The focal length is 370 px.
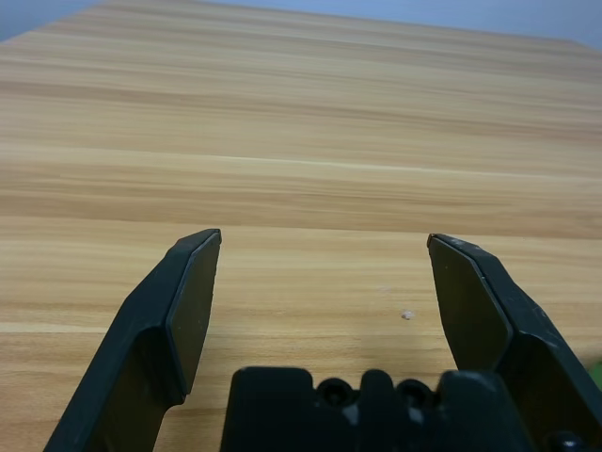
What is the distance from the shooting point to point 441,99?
1.544 feet

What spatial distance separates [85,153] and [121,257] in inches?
5.15

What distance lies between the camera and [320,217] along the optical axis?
0.793ft

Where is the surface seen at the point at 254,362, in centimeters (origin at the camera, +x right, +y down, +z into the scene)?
(-2.0, 5.6, 15.6)

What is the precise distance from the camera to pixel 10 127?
0.300 meters

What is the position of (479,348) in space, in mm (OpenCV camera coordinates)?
(42, 29, 88)

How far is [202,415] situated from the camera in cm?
13.6

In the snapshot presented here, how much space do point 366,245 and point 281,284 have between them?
0.203 feet

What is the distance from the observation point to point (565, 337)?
181 millimetres

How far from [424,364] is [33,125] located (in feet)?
1.132

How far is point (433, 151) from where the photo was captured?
34.2 centimetres

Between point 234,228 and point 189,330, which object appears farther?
point 234,228

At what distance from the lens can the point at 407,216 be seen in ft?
0.831

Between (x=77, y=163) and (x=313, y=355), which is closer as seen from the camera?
(x=313, y=355)

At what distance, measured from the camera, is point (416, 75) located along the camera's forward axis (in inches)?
21.76

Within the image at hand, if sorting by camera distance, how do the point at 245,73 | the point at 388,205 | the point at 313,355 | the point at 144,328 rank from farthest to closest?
the point at 245,73 → the point at 388,205 → the point at 313,355 → the point at 144,328

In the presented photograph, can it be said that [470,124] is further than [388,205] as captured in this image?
Yes

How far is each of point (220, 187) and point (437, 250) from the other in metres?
0.177

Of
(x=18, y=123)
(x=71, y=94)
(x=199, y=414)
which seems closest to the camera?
(x=199, y=414)

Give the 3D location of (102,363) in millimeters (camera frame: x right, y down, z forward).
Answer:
(-36, 25, 67)

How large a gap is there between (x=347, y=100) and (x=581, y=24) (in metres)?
0.844

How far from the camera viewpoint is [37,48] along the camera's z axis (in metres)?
0.479
